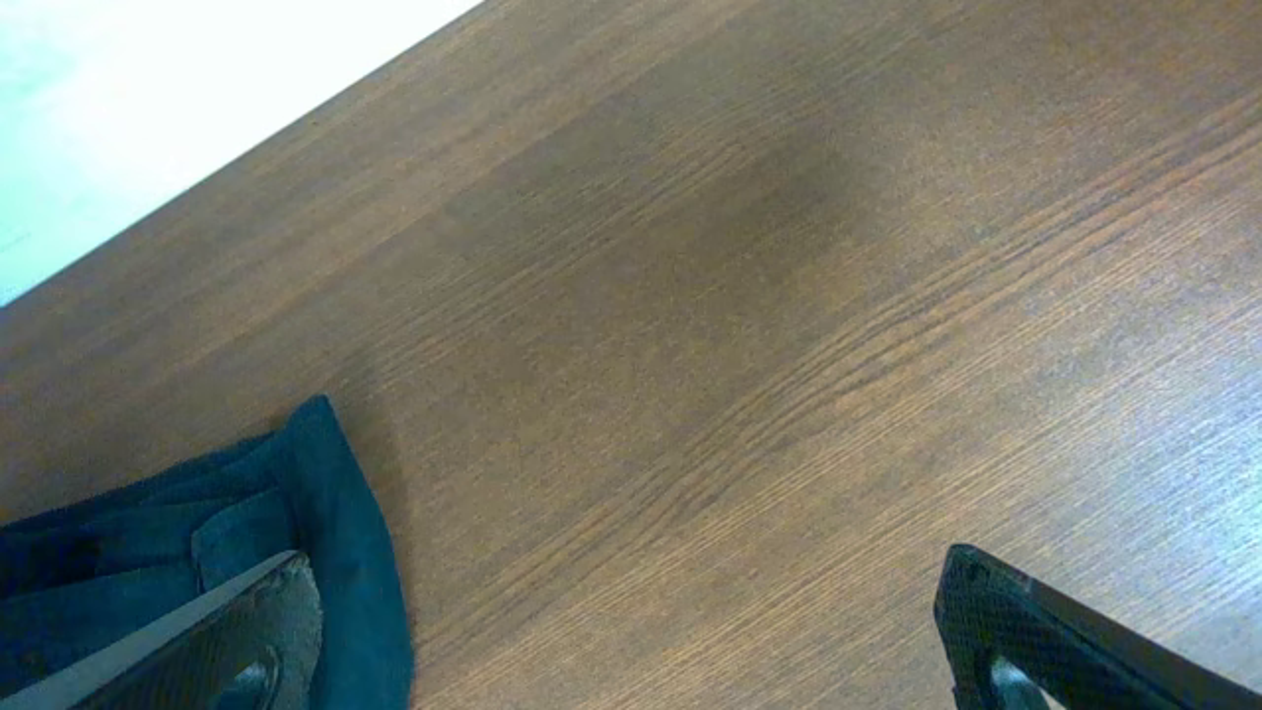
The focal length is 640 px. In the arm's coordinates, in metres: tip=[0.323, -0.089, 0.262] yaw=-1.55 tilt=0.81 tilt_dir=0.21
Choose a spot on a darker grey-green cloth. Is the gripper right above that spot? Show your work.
Darker grey-green cloth: at (107, 561)
Spot straight below the gripper: (728, 579)
Gap right in the image ~ -0.355 m
Gap up in the image ~ 0.005 m
Image right, in the arm's axes = (cos(yaw), sin(yaw)) = (cos(-1.55), sin(-1.55)) = (0.021, -1.000)
Image up, in the arm's axes = (-sin(yaw), cos(yaw)) = (1.000, 0.021)
Move = gap right * image right + gap up * image up = -0.355 * (0.021, -1.000) + 0.005 * (1.000, 0.021) = (-0.002, 0.355) m
New position = tip + move = (0.323, -0.089) + (-0.002, 0.355) = (0.321, 0.266) m
Distance to move = sqrt((-0.002)**2 + 0.355**2) = 0.355 m
Lined up (within 0.02 m)? 0.355 >= 0.02, so no
